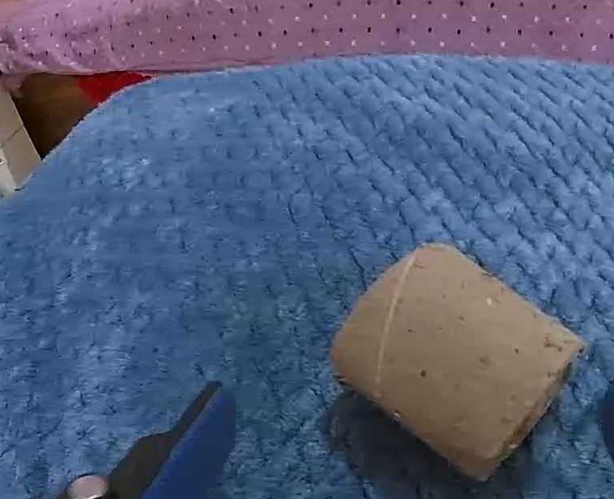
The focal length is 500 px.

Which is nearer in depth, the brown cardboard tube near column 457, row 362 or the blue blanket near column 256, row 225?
brown cardboard tube

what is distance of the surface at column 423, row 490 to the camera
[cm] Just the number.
12.3

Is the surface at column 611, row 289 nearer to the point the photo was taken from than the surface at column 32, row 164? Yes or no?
Yes

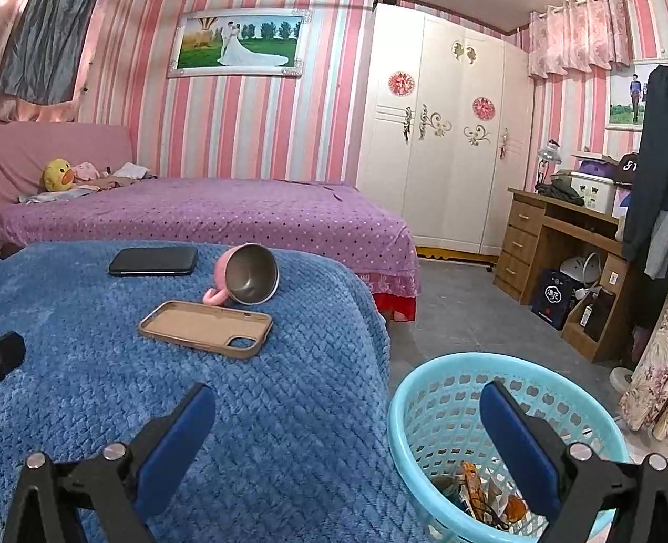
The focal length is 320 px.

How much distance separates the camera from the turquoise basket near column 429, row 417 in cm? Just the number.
33.4

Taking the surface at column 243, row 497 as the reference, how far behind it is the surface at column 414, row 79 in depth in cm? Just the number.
206.8

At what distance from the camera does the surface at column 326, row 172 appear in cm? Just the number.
302.5

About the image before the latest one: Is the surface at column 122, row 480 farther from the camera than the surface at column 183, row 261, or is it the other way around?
surface at column 183, row 261

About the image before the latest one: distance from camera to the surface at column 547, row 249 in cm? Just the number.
16.7

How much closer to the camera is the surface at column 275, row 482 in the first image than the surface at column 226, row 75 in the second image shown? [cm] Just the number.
245.9

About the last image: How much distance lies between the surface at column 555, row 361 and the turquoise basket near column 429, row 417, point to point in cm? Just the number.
134.7

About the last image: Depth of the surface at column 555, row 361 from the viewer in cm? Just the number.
124.9

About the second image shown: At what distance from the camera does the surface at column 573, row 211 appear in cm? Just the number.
156.1

